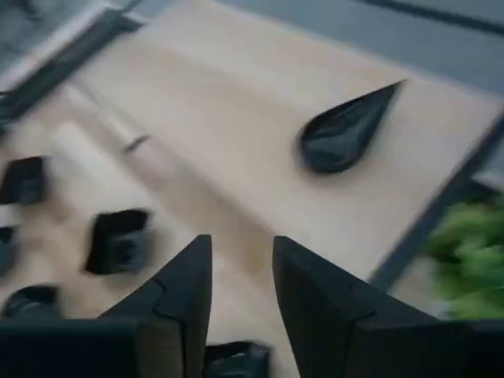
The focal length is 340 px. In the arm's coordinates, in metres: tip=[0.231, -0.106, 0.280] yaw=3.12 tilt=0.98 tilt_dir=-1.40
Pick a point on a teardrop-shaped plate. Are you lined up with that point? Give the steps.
Teardrop-shaped plate: pixel (337, 134)
Going straight down, the gripper lands at: (286, 337)
Error right in the image ~ 0.058 m
Error up in the image ~ 0.137 m
Image right, in the arm's axes = (cos(yaw), sin(yaw)) = (cos(3.12), sin(3.12)) = (-1.000, 0.022)
Image up, in the arm's axes = (-sin(yaw), cos(yaw)) = (-0.022, -1.000)
Move = error right * image right + error up * image up = 0.058 * (-1.000, 0.022) + 0.137 * (-0.022, -1.000) = (-0.061, -0.136) m
Target = tip + move = (0.231, -0.106) + (-0.061, -0.136) = (0.170, -0.242) m
Distance to move = sqrt((-0.061)**2 + (-0.136)**2) = 0.149 m
Lined up (within 0.02 m)? 0.149 >= 0.02, so no
